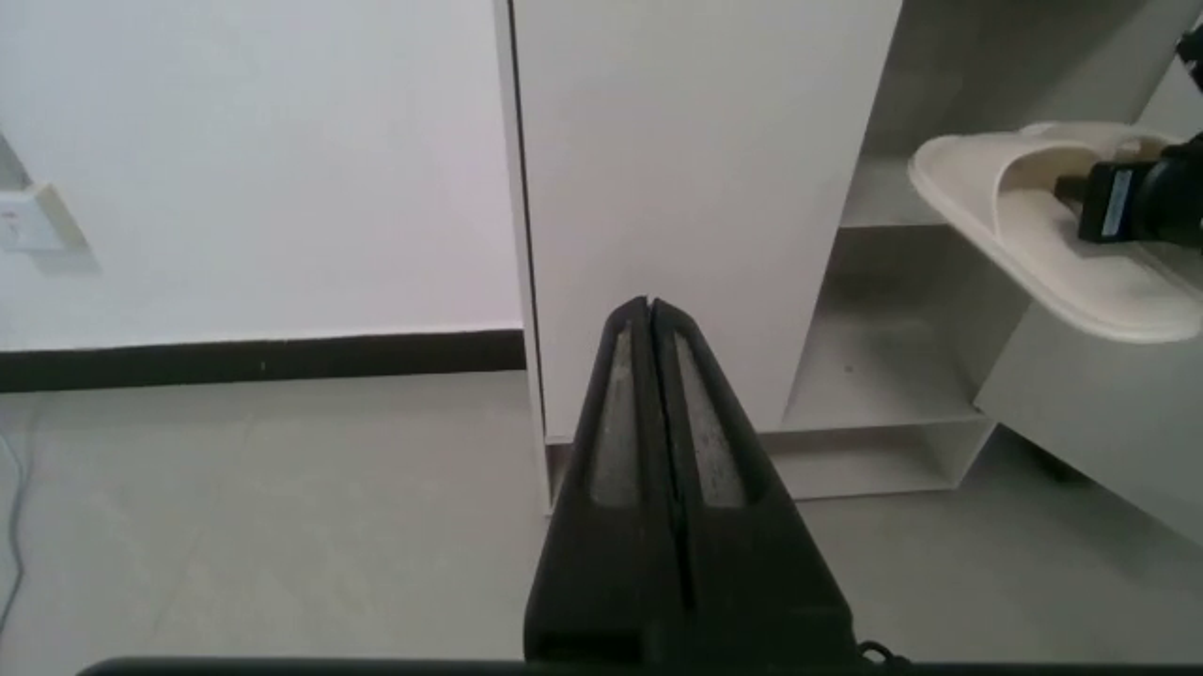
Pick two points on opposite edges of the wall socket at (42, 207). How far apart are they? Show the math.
True size ≈ 7.0 cm
Endpoints: (42, 184), (42, 250)
Apparent size = 250 - 184 = 66 px
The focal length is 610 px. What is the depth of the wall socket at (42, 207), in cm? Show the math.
Depth = focal length * true size / apparent size = 610 * 7.0 / 66 = 64.7 cm
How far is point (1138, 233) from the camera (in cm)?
29.4
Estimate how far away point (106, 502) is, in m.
0.667
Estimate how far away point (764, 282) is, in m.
0.466
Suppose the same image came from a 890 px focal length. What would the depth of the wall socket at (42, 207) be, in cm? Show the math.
Depth = focal length * true size / apparent size = 890 * 7.0 / 66 = 94.4 cm
